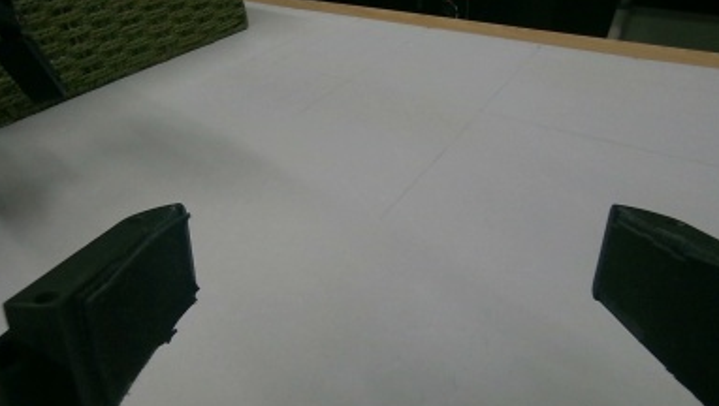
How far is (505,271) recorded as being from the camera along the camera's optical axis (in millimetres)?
189

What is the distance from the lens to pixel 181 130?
0.309 meters

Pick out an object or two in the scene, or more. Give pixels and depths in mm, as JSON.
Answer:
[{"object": "basket", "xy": [102, 25], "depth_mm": 367}]

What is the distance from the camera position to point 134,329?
69 millimetres

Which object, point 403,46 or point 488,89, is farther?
point 403,46

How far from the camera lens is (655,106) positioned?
0.294 m

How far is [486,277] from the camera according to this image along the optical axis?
0.188 m

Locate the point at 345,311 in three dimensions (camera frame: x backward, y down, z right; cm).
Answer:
(-17.8, 4.7, -0.6)

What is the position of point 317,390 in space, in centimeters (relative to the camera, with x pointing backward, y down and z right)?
(-15.2, 7.0, -1.6)

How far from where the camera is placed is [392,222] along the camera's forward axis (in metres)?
0.219

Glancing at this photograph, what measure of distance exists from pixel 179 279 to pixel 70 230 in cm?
19.5

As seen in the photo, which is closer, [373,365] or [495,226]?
[373,365]

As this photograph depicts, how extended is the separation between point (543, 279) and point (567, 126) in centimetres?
14.2

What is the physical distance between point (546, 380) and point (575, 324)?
0.098 feet

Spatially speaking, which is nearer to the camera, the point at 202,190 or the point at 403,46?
the point at 202,190

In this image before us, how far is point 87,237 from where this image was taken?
223 millimetres

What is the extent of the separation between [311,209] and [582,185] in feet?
0.508

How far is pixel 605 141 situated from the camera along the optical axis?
0.264 meters
